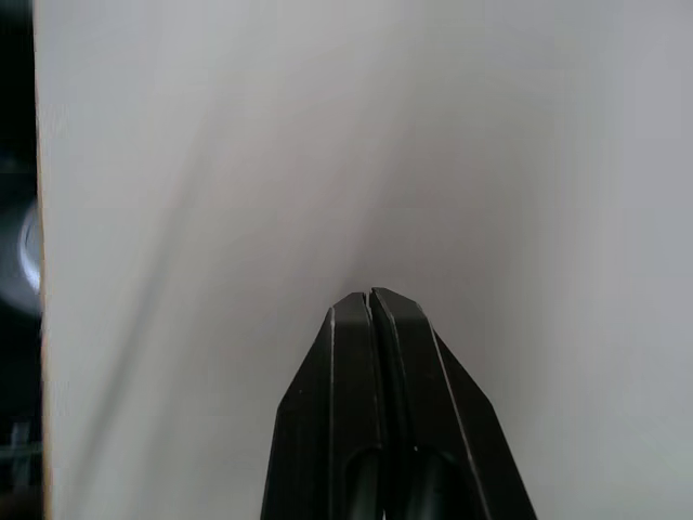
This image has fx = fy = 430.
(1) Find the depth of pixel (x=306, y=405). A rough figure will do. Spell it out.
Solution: six centimetres
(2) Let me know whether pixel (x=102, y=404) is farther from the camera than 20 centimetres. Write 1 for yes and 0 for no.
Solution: 0
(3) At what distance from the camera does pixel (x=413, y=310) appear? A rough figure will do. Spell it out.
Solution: eight centimetres
